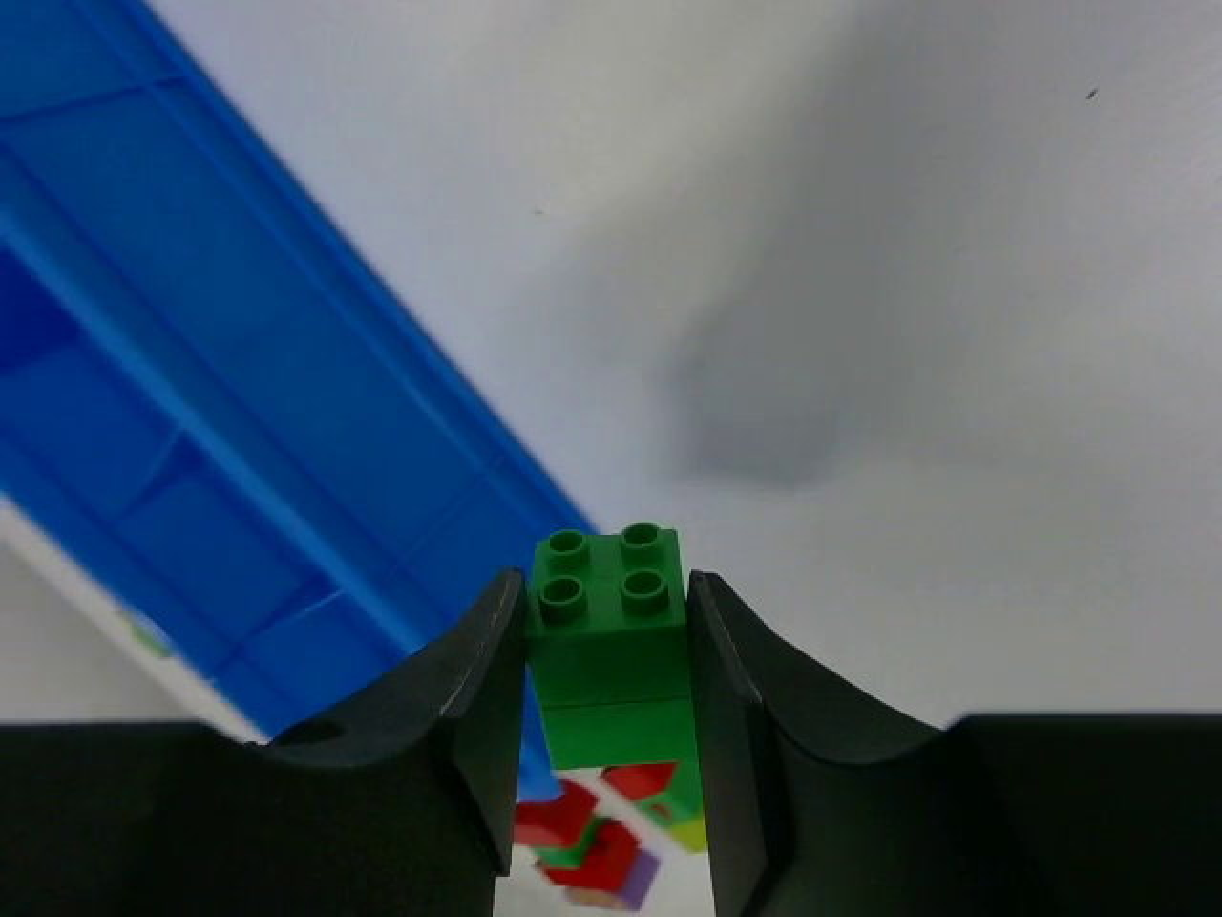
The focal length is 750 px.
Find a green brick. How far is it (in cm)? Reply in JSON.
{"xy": [608, 616], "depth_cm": 14.3}
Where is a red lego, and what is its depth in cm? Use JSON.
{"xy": [554, 822], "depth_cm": 41.8}
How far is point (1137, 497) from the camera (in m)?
0.186
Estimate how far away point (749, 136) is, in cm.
17.7
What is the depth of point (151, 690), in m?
0.812
